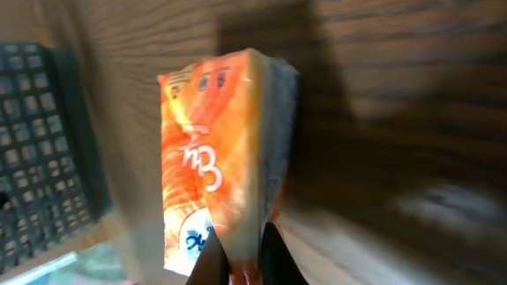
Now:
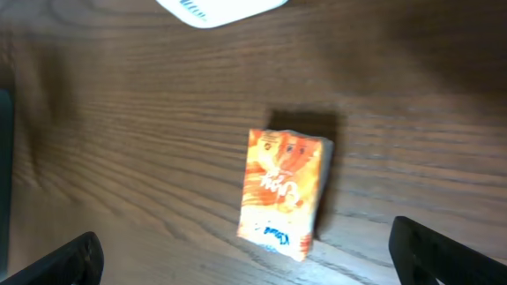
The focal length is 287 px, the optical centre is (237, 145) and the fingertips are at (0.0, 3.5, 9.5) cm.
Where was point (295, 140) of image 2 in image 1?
[212, 65]
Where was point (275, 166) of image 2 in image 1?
[190, 124]
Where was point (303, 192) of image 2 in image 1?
[229, 164]
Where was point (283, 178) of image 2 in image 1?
[197, 142]
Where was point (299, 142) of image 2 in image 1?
[216, 65]
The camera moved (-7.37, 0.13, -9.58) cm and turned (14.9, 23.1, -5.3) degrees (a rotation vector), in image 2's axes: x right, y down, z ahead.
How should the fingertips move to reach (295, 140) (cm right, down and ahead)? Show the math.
Same point in image 1: (212, 65)
Lens distortion: small
Without the rotation = (212, 65) rotated by (-14.9, -23.1, 5.3) degrees = (92, 130)
Shift in x = 92 - 295 = -203 px
Pixels from centre = 92 - 237 = -145 px
Depth = (focal length * move right - pixels from centre * move ahead) / shift = (287 * (-7.37) - (-145) * (-9.58)) / (-203) = (-2115.19 - 1389.1) / (-203) = -3504.29 / (-203) = 17.3 cm
Right of the camera = (x - centre x) * depth / focal length = (295 - 237) * 17.3 / 287 = 3.5 cm
Down from the camera = (y - centre y) * depth / focal length = (140 - 145) * 17.3 / 287 = -0.3 cm
Offset = (right, down, depth) - fingertips = (3.5, -0.3, 17.3) - (0.0, 3.5, 9.5) = (3.5, -3.8, 7.8) cm
Would closing now pinch that exact spot? no
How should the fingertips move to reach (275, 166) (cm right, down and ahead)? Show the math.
Same point in image 1: (190, 124)
Lens distortion: small
Without the rotation = (190, 124) rotated by (-14.9, -23.1, 5.3) degrees = (51, 192)
Shift in x = 51 - 275 = -224 px
Pixels from centre = 51 - 237 = -186 px
Depth = (focal length * move right - pixels from centre * move ahead) / shift = (287 * (-7.37) - (-186) * (-9.58)) / (-224) = (-2115.19 - 1781.88) / (-224) = -3897.07 / (-224) = 17.4 cm
Right of the camera = (x - centre x) * depth / focal length = (275 - 237) * 17.4 / 287 = 2.3 cm
Down from the camera = (y - centre y) * depth / focal length = (166 - 145) * 17.4 / 287 = 1.3 cm
Offset = (right, down, depth) - fingertips = (2.3, 1.3, 17.4) - (0.0, 3.5, 9.5) = (2.3, -2.2, 7.9) cm
Would closing now pinch that exact spot? no
